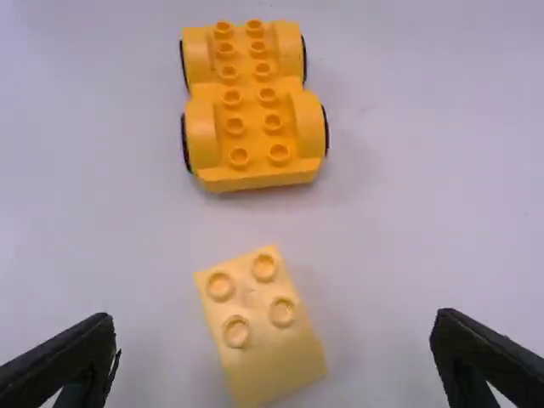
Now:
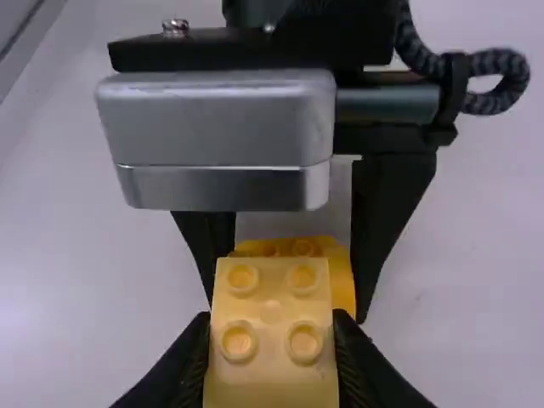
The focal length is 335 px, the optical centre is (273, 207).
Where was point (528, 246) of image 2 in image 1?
[467, 81]
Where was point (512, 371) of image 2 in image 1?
[438, 164]
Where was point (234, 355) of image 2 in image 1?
moved
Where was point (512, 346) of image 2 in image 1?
[441, 148]
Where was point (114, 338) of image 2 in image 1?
[68, 121]
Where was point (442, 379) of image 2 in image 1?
[376, 167]
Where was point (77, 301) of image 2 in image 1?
[32, 92]
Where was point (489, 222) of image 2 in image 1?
[436, 62]
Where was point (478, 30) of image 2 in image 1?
out of view
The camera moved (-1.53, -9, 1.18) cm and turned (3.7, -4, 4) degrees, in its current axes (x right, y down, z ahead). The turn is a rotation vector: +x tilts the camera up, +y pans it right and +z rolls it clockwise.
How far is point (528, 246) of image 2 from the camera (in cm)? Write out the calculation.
In image 1: (467, 81)
Lens distortion: small
Without the rotation = (467, 81) rotated by (-3.7, 4, -4) degrees = (486, 86)
Disparity in y = 86 - 246 = -160 px
Pixels from centre = 86 - 207 = -121 px
Depth = (focal length * move down - pixels from centre * move ahead) / disparity = (335 * (-9) - (-121) * 1.18) / (-160) = (-3015 - (-142.78)) / (-160) = -2872.22 / (-160) = 18.0 cm
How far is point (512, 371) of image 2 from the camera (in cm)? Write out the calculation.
In image 1: (438, 164)
Lens distortion: small
Without the rotation = (438, 164) rotated by (-3.7, 4, -4) degrees = (464, 172)
Disparity in y = 172 - 371 = -199 px
Pixels from centre = 172 - 207 = -35 px
Depth = (focal length * move down - pixels from centre * move ahead) / disparity = (335 * (-9) - (-35) * 1.18) / (-199) = (-3015 - (-41.3)) / (-199) = -2973.7 / (-199) = 14.9 cm
